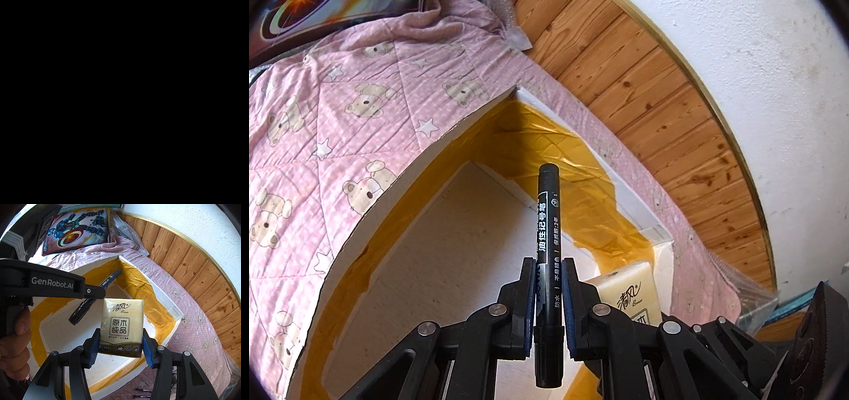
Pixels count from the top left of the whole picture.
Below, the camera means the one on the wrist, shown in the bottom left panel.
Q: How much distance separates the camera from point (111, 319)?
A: 4.4in.
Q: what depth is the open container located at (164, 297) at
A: 7.2in.
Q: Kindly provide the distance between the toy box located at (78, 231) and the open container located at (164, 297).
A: 22.1in.
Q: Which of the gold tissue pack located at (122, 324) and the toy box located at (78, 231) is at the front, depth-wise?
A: The gold tissue pack.
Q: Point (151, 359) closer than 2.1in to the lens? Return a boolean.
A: False
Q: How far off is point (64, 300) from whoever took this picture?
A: 8.5in.
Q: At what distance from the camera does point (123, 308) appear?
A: 4.5in.
